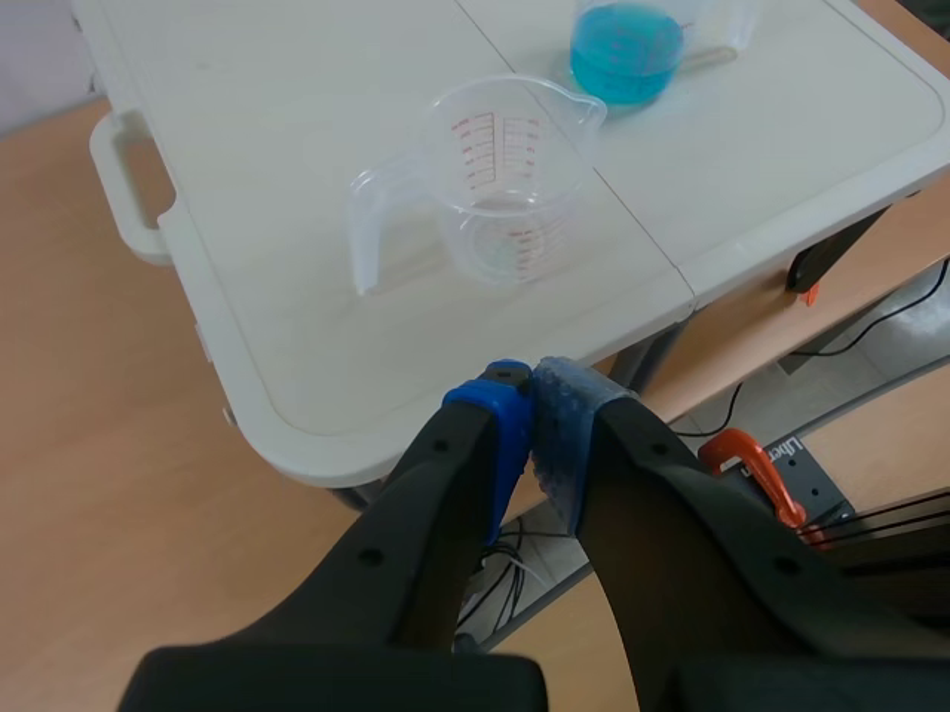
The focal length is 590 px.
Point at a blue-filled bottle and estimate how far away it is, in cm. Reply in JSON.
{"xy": [625, 43], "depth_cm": 36.9}
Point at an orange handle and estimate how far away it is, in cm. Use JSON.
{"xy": [734, 444], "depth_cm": 52.9}
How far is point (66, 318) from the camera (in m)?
0.602
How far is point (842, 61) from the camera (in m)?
0.431
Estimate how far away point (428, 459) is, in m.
0.090
